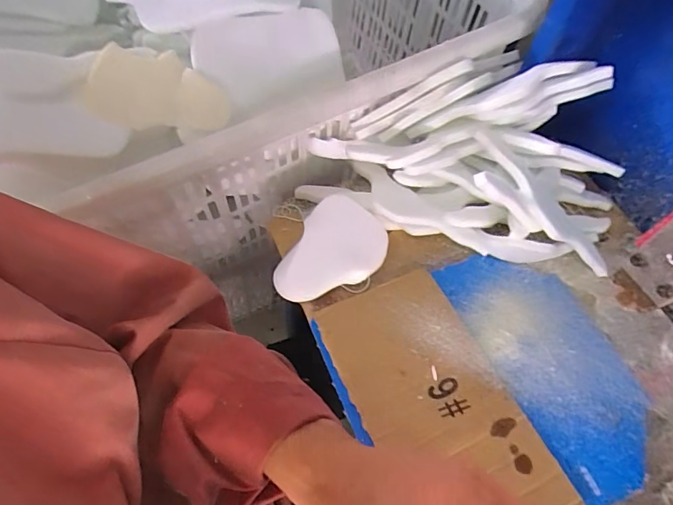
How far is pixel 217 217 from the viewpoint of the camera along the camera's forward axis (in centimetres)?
63.1

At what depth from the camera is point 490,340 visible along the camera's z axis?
1.707 ft

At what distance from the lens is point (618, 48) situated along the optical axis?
0.595 m

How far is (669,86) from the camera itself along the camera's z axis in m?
0.558

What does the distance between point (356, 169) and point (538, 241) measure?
9.91 inches

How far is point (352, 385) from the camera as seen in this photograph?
0.483m

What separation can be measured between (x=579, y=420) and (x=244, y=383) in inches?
15.22

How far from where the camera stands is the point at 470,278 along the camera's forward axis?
1.848 feet

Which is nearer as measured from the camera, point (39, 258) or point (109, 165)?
point (39, 258)

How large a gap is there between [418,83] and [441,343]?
0.320 m

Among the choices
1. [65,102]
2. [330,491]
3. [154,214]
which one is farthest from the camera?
[154,214]

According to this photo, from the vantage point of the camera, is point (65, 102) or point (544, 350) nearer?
point (65, 102)

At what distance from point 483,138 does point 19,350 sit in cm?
54.4

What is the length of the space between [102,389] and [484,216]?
0.477 meters

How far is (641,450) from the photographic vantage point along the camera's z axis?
1.545 ft

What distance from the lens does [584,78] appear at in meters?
0.560

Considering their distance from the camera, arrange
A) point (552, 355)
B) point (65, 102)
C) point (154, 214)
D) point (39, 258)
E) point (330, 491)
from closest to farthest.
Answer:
1. point (330, 491)
2. point (39, 258)
3. point (65, 102)
4. point (552, 355)
5. point (154, 214)

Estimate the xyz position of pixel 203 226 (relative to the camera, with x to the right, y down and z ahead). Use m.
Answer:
(-0.196, -0.038, 0.650)

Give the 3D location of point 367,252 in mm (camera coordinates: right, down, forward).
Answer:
(37, 0, 542)

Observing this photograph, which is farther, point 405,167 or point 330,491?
point 405,167

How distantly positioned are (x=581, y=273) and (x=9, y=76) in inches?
27.46

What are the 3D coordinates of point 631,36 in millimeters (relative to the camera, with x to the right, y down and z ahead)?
(383, -281, 580)

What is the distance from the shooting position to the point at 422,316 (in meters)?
0.521
